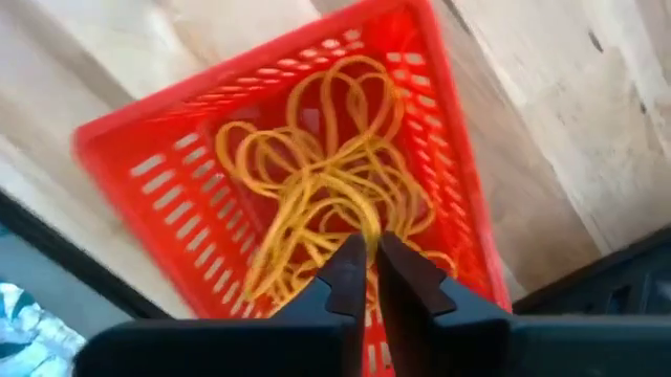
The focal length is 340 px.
**Question:** Depth of the point at (x=538, y=29) minus depth of the point at (x=401, y=16)? A rough figure will do.
**Answer:** by 4 centimeters

**Question:** Need to know the nearer one: the point at (x=540, y=175) or the red basket at (x=136, y=157).
**Answer:** The red basket at (x=136, y=157) is nearer.

**Question:** What's the camera depth reading for the point at (x=149, y=155)? A rough figure will do.
**Answer:** Maybe 12 centimeters.

**Question:** Tell me the distance between the camera and the point at (x=266, y=23). A rough figure will do.
**Answer:** Roughly 14 centimeters from the viewpoint.

